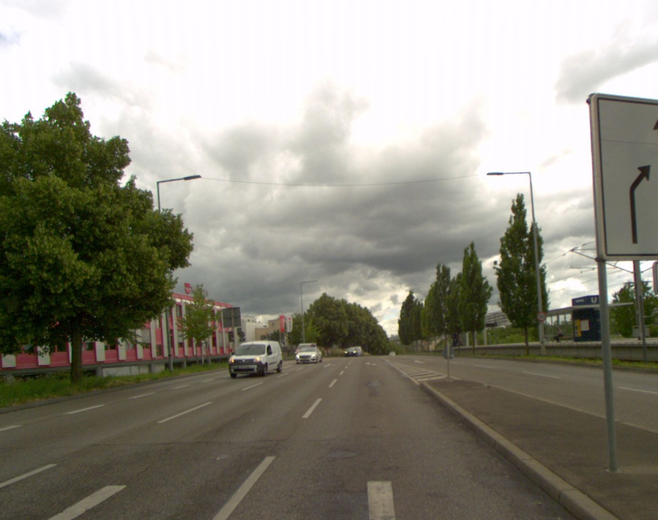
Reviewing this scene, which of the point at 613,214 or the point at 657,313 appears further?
the point at 657,313

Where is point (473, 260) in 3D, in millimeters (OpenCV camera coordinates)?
(12969, 102, 38861)

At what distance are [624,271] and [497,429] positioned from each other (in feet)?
11.2

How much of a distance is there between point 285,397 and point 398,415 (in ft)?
16.5

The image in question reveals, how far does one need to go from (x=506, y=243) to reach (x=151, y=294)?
72.5ft

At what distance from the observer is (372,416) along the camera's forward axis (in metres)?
8.96

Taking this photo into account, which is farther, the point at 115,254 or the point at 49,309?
the point at 115,254

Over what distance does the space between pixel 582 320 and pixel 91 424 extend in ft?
114

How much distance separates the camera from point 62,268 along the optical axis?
51.4 feet

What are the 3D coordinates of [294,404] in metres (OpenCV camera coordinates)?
(-0.87, 3.82, 11.28)

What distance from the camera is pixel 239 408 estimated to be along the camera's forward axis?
35.9 ft

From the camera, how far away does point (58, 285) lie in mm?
15571

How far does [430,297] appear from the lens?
5516 centimetres

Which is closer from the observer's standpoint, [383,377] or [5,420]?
[5,420]

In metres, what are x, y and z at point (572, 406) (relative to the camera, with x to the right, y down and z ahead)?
(5.38, 3.17, 8.90)

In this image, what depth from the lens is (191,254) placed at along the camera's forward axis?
73.4 ft

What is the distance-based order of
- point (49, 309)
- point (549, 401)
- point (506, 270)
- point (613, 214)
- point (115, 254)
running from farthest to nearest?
point (506, 270) > point (115, 254) > point (49, 309) > point (549, 401) > point (613, 214)

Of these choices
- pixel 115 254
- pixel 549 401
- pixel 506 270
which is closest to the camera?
pixel 549 401

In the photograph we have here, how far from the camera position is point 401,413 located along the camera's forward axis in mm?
8977

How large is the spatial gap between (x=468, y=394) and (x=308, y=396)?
15.7ft

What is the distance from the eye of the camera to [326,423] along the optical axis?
8.54 meters

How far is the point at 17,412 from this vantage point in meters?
13.1

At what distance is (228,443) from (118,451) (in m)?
1.71
